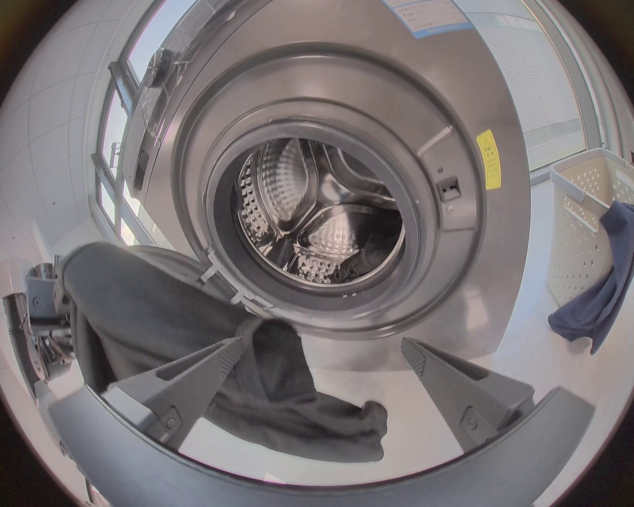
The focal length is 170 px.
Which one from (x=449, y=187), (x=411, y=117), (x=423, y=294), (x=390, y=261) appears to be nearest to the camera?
(x=411, y=117)

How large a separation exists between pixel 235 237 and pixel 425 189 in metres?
0.317

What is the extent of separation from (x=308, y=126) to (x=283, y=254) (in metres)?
0.421

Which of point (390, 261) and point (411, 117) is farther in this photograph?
point (390, 261)

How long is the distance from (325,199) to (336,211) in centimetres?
4.9

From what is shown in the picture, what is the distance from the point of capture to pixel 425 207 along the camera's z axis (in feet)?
0.509

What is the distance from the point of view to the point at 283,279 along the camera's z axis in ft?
1.231

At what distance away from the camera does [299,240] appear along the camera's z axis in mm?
609

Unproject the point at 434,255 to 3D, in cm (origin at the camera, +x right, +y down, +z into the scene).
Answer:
(14.1, 0.3, 18.4)

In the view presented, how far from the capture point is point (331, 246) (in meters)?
0.579

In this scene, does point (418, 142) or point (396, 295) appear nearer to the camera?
point (418, 142)

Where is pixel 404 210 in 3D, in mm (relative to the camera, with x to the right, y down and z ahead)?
(89, -44, 162)

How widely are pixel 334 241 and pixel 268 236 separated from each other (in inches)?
8.84

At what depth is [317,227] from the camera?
55.6 cm

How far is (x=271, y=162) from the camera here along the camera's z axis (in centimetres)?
46.3

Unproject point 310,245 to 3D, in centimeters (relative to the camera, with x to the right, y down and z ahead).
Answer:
(-2.7, -2.8, 60.9)

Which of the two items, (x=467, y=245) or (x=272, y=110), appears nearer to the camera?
(x=272, y=110)

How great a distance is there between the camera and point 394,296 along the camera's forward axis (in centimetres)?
23.4

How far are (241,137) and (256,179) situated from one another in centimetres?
35.8

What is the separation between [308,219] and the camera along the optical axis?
0.543 meters

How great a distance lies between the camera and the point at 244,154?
177mm

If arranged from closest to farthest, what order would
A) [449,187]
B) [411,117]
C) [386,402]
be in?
[411,117], [449,187], [386,402]

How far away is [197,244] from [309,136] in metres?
0.297
